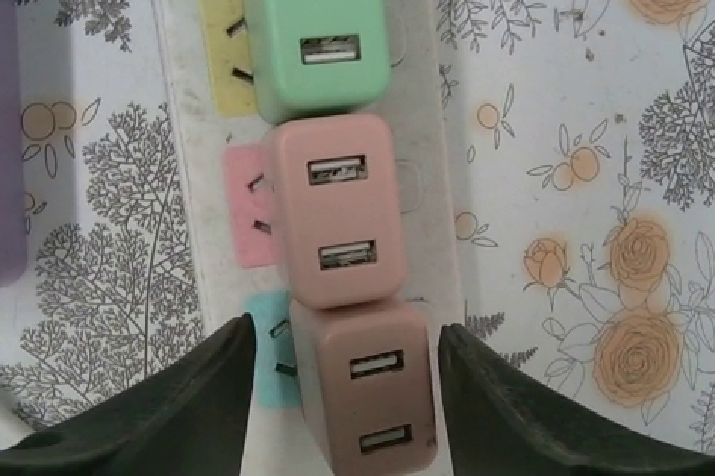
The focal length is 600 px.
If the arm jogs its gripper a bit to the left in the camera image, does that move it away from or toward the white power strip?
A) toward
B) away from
A
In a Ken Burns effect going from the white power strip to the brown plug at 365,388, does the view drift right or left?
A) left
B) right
B
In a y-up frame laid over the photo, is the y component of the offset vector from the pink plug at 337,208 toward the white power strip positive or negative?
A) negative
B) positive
B
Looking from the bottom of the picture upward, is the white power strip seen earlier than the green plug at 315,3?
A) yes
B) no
A
